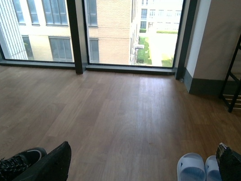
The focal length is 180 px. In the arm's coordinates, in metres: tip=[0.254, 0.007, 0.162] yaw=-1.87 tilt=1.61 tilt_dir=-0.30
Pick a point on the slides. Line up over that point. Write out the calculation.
Slides: pixel (192, 180)
Going straight down, the gripper lands at: (141, 148)
Error right in the image ≈ 0.009 m
Error up in the image ≈ -0.045 m
Image right, in the arm's axes = (cos(yaw), sin(yaw)) = (cos(-1.87), sin(-1.87)) = (-0.295, -0.956)
Image up, in the arm's axes = (-sin(yaw), cos(yaw)) = (0.956, -0.295)
Move = error right × image right + error up × image up = 0.009 × (-0.295, -0.956) + (-0.045) × (0.956, -0.295) = (-0.046, 0.005) m
Target = tip + move = (0.254, 0.007) + (-0.046, 0.005) = (0.208, 0.012) m
Length of the move = √((-0.046)² + 0.005²) = 0.046 m
Lined up already (within 0.02 m)? 0.046 ≥ 0.02, so no
